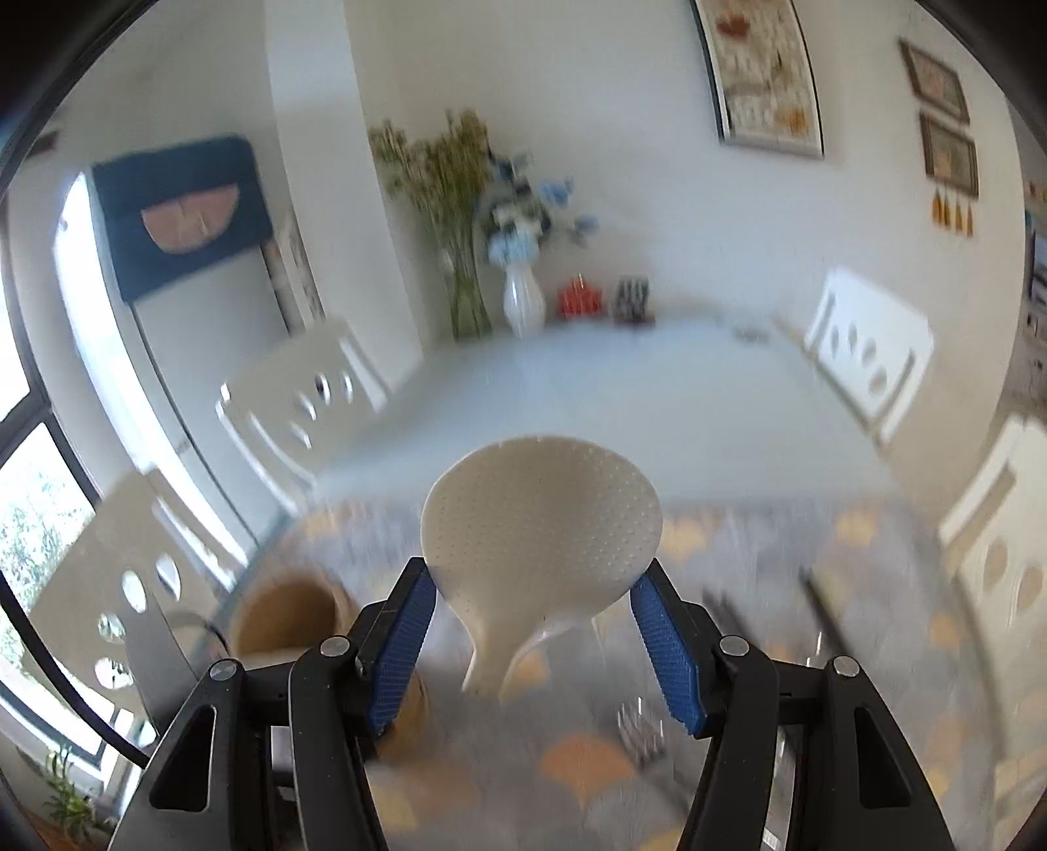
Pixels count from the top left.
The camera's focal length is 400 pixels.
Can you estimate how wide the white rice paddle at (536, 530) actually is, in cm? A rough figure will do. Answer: ~7 cm
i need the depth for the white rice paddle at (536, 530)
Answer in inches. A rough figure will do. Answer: ~4 in
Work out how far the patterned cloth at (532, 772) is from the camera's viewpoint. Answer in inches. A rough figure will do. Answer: ~8 in
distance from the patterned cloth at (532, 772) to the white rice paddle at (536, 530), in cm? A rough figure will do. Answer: ~20 cm
